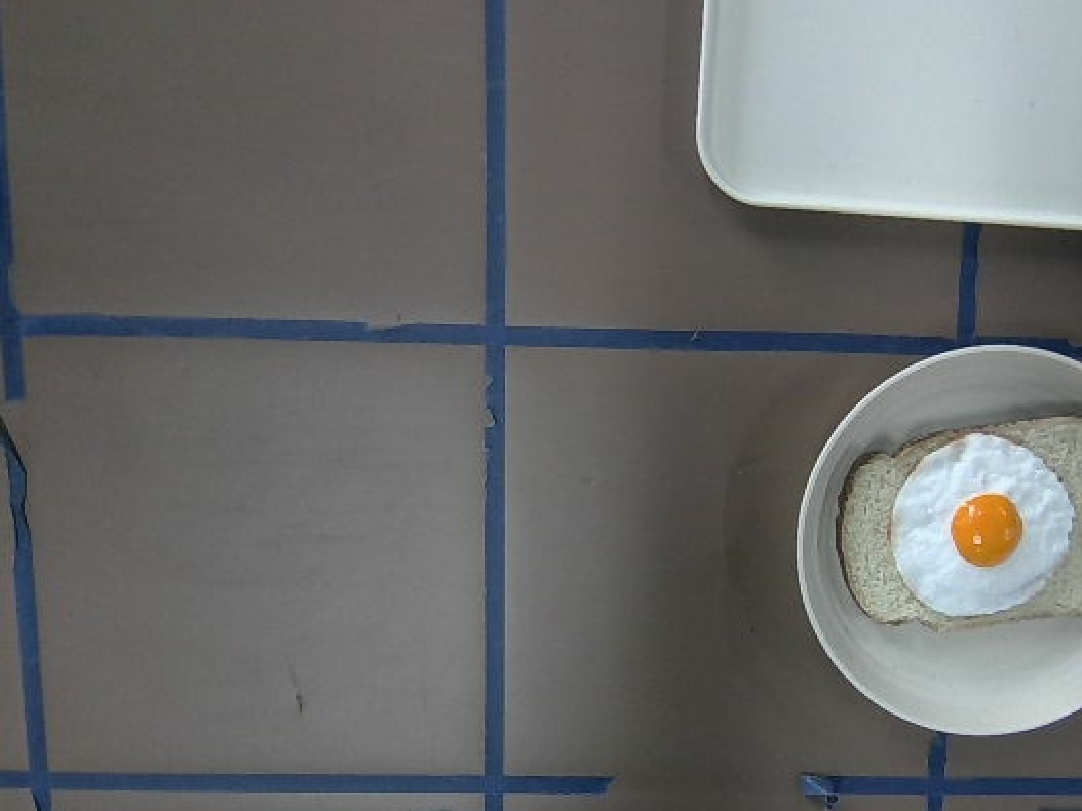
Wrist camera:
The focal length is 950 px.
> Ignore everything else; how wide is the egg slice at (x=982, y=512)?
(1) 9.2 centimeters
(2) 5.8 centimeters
1
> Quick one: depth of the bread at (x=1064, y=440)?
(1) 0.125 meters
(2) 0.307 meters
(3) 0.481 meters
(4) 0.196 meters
3
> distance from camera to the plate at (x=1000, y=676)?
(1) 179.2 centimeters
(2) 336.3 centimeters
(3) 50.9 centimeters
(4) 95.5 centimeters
3
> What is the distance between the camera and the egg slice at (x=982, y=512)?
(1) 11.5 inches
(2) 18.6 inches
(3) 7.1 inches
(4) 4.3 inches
2
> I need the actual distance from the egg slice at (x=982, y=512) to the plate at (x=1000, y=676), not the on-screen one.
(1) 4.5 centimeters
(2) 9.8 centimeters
2
